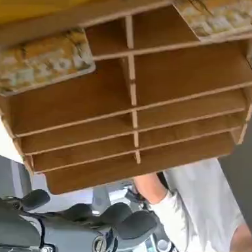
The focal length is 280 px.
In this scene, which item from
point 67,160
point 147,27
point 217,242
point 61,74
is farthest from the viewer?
point 217,242

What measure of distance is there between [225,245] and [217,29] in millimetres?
875

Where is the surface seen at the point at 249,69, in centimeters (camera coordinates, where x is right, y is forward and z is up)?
(9.9, 25.0, 4.5)

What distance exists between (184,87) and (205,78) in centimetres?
1.9

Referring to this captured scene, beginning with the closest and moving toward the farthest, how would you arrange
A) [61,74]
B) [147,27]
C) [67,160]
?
1. [61,74]
2. [147,27]
3. [67,160]

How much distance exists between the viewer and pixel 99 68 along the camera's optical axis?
24.6cm

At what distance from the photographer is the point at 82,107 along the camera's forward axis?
230 millimetres

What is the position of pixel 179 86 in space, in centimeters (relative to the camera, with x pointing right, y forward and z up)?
(4.2, 24.2, 3.2)

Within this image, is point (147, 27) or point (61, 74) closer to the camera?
point (61, 74)

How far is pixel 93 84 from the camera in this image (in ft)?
0.785

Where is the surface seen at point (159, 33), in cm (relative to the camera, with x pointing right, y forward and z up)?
(2.2, 20.5, 6.4)

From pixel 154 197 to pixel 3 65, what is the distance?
81.1cm

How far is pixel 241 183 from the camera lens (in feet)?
1.088

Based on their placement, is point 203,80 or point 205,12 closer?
point 205,12

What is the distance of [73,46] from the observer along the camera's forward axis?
6.48 inches

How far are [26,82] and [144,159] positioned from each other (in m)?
0.169

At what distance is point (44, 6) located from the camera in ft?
0.578

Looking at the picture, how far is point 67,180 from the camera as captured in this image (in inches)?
11.05

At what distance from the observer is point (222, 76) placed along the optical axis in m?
0.246

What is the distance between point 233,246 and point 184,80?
2.592 feet

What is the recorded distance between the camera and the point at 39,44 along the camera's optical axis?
0.169 meters

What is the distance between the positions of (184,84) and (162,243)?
5.560 feet
